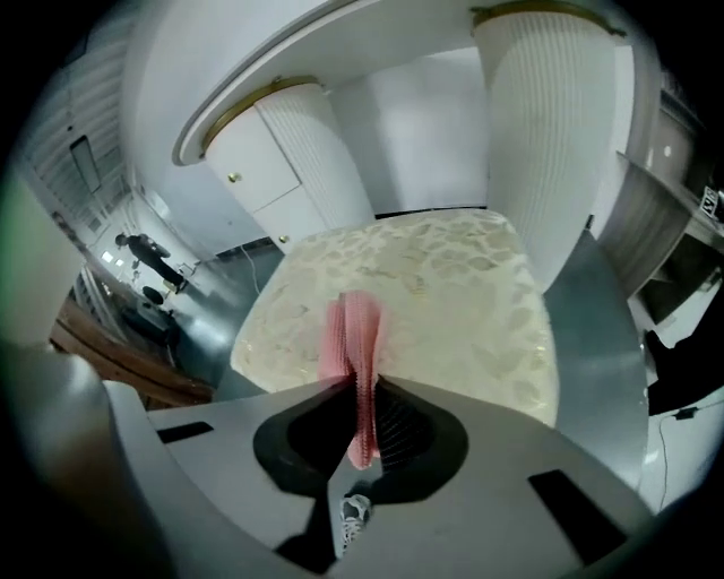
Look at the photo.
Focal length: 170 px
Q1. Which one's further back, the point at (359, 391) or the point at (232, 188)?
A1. point at (232, 188)

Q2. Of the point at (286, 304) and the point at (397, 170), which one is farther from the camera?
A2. point at (397, 170)

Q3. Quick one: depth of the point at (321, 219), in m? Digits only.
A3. 0.465

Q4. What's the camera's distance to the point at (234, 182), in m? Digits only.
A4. 0.324

